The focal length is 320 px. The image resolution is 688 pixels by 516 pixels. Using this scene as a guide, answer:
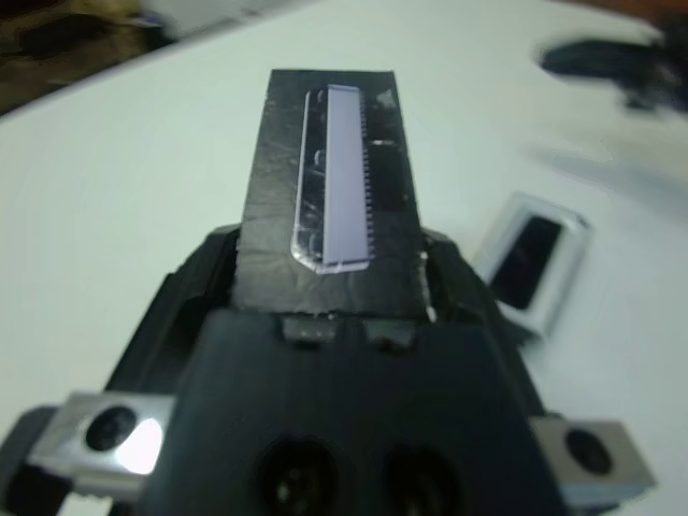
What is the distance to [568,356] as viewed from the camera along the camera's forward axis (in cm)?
18.7

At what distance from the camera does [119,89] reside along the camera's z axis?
0.427m

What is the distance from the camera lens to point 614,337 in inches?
7.59

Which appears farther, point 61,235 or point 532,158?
point 532,158

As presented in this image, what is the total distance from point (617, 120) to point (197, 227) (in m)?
0.456

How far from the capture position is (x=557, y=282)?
0.193 metres

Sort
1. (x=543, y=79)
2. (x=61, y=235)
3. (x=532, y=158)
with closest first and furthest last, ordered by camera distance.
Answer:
(x=61, y=235) → (x=532, y=158) → (x=543, y=79)

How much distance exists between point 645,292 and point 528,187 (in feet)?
0.387

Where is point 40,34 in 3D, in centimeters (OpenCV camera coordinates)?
(-156.6, -122.7, 163.9)

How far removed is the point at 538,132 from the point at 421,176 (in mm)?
152

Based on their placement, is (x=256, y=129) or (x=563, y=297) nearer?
(x=563, y=297)

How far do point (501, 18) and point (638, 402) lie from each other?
2.158 ft

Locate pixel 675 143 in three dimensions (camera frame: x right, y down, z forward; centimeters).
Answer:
(36.4, -12.3, 31.6)

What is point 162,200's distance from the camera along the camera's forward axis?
282 mm

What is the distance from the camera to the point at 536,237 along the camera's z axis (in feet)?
0.710

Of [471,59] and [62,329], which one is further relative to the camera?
[471,59]

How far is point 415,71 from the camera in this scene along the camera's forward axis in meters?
0.435

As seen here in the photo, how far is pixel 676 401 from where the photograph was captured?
168 millimetres

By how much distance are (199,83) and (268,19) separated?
0.280 metres

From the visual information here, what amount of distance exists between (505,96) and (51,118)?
55.8 centimetres

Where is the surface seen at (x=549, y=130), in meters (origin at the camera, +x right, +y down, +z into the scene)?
(0.236, -0.138, 0.335)

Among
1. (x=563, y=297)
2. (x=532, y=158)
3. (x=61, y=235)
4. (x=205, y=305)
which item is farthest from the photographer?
(x=532, y=158)

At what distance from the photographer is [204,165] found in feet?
1.027
